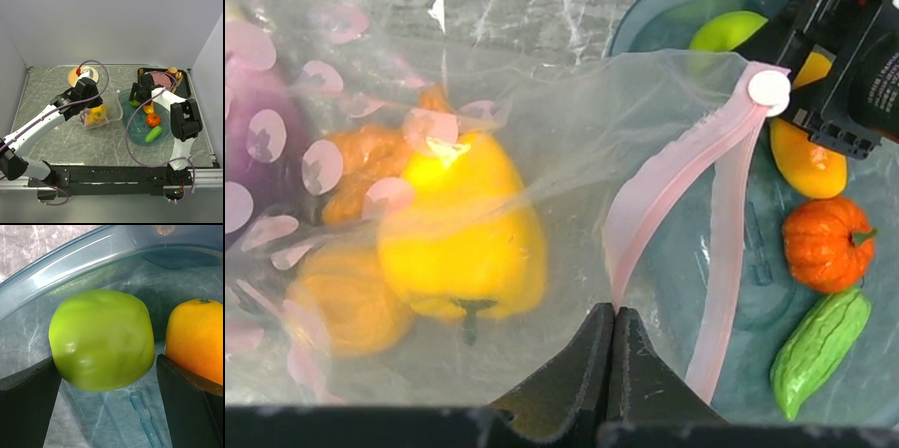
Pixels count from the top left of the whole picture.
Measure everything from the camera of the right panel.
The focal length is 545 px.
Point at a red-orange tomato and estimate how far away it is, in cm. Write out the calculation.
Location: (823, 245)
Edge pixels: (823, 199), (835, 293)
Apparent span = sqrt((835 - 823)^2 + (293 - 199)^2) = 95 px
Physical span: about 7.7 cm
Depth = focal length * physical span / apparent span = 545 * 7.7 / 95 = 44.2 cm
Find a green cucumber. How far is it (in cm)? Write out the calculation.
Location: (819, 348)
Edge pixels: (775, 402), (860, 288)
Apparent span = sqrt((860 - 775)^2 + (402 - 288)^2) = 142 px
Physical span: about 11.7 cm
Depth = focal length * physical span / apparent span = 545 * 11.7 / 142 = 44.9 cm
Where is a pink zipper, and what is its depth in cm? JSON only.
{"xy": [671, 182], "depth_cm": 18.0}
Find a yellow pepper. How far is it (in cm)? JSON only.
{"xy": [469, 232], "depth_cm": 27.9}
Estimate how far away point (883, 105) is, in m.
0.291
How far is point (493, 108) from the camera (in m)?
0.366
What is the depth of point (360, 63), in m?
0.329
